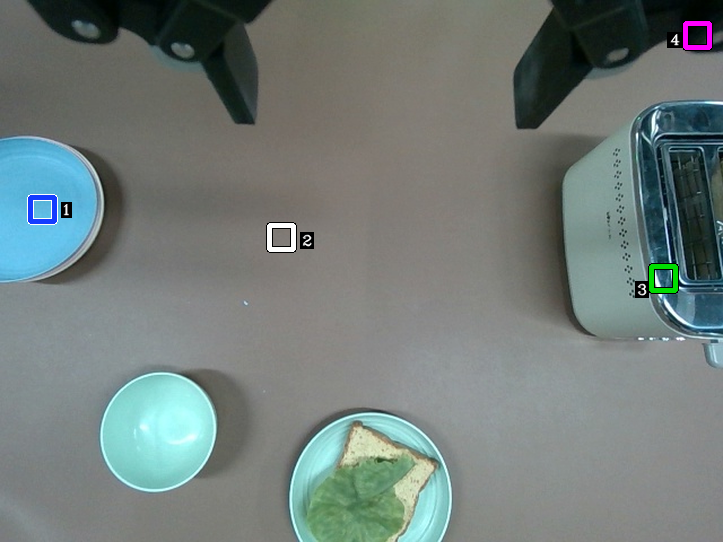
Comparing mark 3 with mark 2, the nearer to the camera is mark 3.
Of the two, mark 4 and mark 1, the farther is mark 1.
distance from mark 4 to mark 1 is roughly 0.704 m
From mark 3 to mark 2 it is 0.446 m.
